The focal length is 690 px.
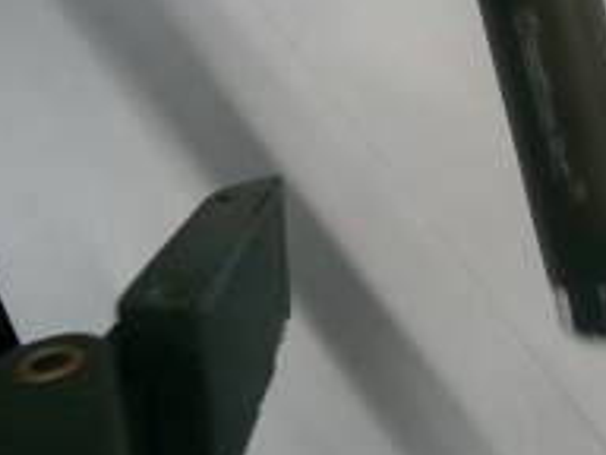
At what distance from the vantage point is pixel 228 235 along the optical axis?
90 mm

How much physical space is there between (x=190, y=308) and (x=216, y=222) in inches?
0.82

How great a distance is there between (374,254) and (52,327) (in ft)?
0.283

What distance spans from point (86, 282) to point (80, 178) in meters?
0.033

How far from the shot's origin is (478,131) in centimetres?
21.4

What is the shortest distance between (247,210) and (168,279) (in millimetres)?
18

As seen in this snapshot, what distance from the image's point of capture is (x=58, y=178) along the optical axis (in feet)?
0.699

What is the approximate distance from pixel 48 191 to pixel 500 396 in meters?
0.139

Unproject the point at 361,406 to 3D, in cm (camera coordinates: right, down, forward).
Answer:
(1.6, 4.6, 17.9)

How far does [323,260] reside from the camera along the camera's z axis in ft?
0.647

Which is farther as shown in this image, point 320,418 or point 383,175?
point 383,175

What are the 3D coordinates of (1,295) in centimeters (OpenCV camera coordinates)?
(-7.7, 1.7, 19.8)

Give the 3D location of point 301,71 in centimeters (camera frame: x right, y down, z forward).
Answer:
(0.0, -5.1, 22.7)

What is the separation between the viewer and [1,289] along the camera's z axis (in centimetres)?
19.9

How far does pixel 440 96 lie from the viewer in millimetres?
220

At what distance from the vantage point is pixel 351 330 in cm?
18.8

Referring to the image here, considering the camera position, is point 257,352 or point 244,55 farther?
point 244,55

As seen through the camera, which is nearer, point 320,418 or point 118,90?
point 320,418

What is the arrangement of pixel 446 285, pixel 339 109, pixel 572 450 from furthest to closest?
pixel 339 109 > pixel 446 285 > pixel 572 450

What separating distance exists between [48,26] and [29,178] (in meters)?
0.058

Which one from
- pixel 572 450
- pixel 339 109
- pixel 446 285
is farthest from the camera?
pixel 339 109

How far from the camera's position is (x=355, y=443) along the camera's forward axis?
0.175 meters

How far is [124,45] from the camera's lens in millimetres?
235
